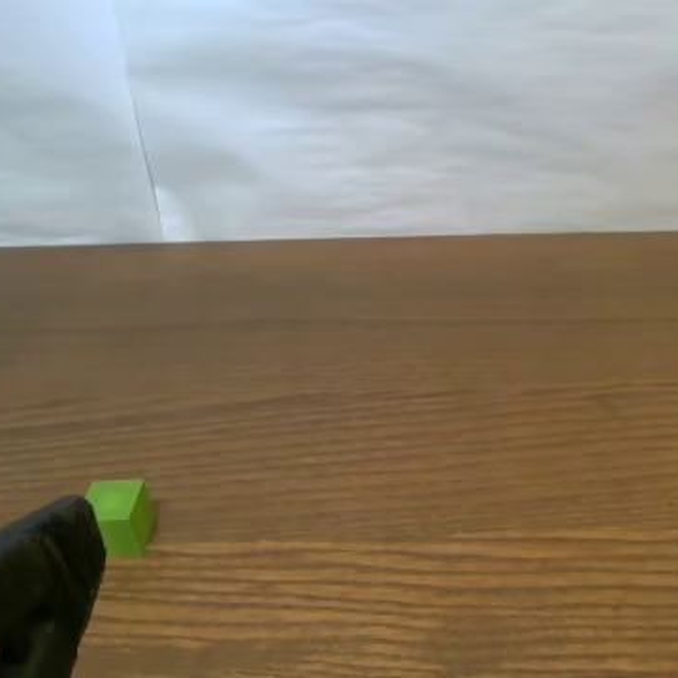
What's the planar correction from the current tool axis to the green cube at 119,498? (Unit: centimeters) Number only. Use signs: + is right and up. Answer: [-14.1, -13.7]
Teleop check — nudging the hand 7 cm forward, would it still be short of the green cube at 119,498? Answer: yes
